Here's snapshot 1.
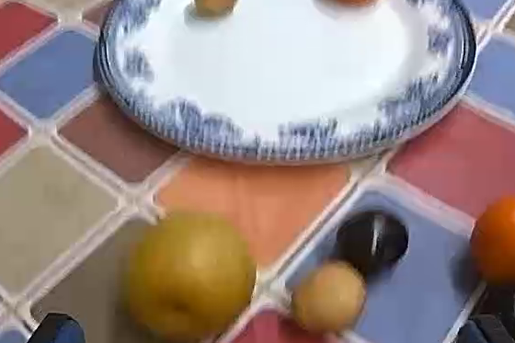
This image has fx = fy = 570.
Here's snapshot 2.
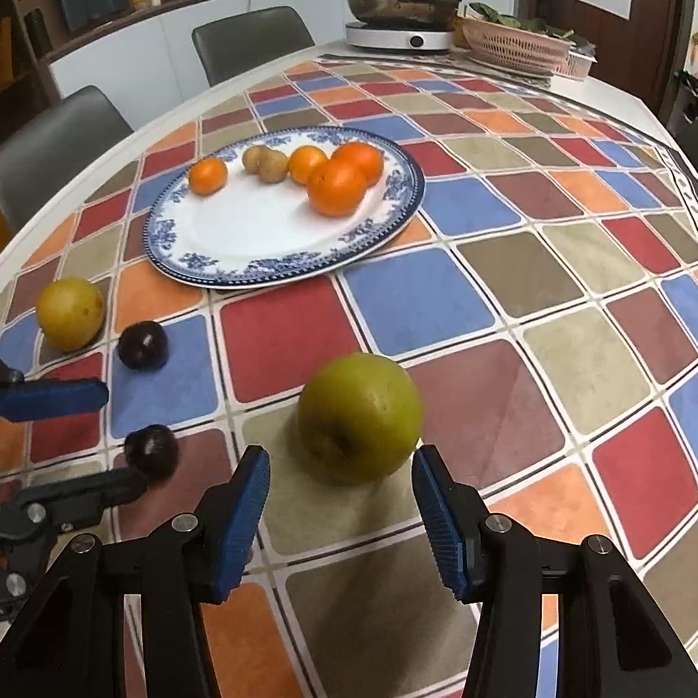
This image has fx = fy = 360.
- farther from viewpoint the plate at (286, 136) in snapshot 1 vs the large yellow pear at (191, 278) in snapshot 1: the plate
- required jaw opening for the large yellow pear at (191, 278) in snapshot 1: 4.5 cm
